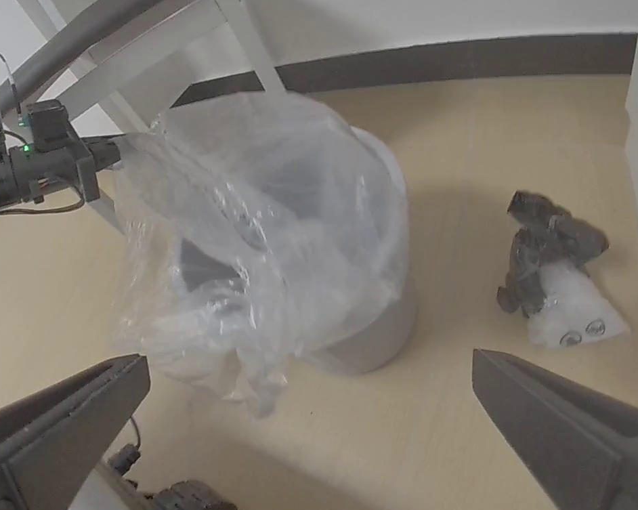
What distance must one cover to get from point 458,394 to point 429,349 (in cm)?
6.6

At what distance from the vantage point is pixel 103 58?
33.4 centimetres

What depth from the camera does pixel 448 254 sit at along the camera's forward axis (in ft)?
1.596

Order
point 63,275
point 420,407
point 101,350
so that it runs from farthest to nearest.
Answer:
point 63,275
point 101,350
point 420,407

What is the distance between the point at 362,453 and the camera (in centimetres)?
39.7

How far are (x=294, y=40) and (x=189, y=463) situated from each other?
33.12 inches

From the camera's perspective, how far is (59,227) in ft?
3.137

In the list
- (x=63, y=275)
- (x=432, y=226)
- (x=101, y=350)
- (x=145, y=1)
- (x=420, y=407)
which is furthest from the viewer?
(x=63, y=275)

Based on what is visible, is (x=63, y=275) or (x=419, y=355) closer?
(x=419, y=355)

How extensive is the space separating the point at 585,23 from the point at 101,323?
110.7 cm

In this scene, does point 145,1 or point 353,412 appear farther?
point 353,412

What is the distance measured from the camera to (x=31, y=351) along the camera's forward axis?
0.702 metres

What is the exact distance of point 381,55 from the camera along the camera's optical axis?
662 millimetres

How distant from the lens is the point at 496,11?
492 millimetres

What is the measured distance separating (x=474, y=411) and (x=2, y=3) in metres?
1.207

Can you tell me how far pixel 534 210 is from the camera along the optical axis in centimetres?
30.9

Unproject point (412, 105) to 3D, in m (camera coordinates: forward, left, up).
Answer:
(0.663, -0.196, 0.301)

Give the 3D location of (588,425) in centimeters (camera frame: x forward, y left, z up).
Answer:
(5.6, -5.1, -3.5)

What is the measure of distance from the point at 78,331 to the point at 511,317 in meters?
0.817

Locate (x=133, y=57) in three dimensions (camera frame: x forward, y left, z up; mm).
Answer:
(343, 227, 229)

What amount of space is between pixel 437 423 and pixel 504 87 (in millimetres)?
603

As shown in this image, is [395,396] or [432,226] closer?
[395,396]

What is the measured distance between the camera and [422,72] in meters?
0.659
